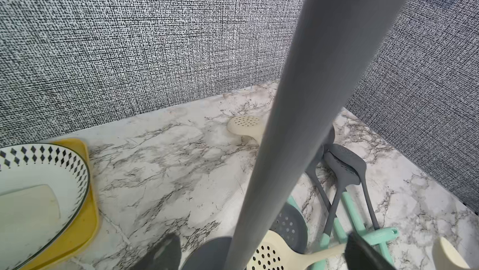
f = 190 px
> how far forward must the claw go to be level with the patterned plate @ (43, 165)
19.7 cm.
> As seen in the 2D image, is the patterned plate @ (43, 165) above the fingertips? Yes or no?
Yes.
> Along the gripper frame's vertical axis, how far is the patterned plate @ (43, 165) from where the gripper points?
9.5 cm down.
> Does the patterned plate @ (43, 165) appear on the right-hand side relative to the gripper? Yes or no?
No.
